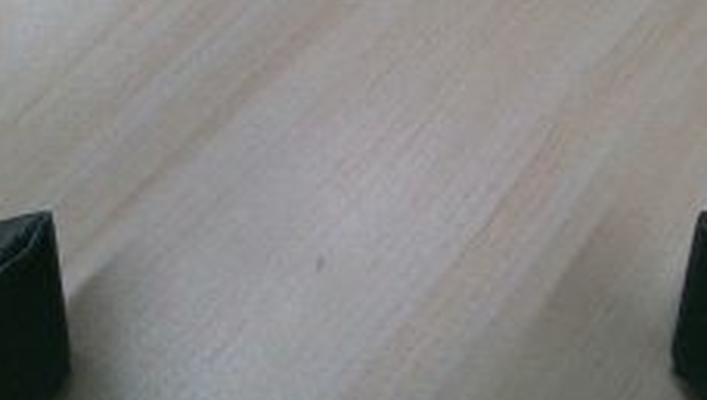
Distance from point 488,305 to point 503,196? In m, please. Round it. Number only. 0.02
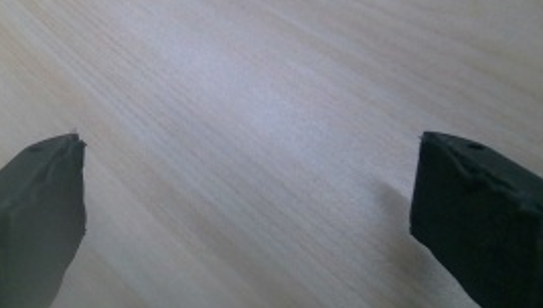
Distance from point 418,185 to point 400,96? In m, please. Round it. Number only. 0.04
